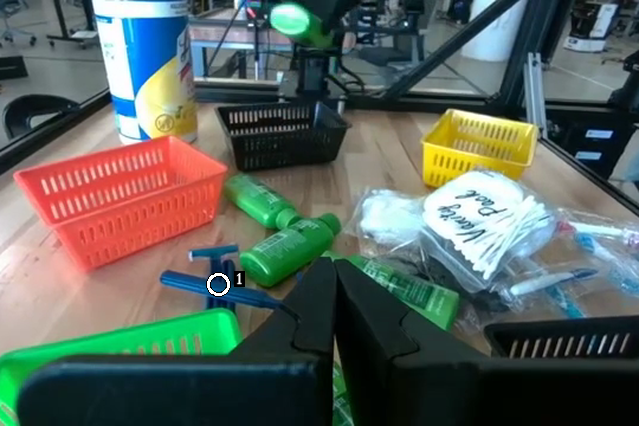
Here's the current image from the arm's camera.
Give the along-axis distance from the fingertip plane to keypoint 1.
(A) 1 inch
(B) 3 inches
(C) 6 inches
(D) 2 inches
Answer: C
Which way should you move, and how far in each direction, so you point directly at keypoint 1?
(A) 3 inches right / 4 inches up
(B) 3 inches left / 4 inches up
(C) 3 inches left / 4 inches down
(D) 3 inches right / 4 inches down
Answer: C
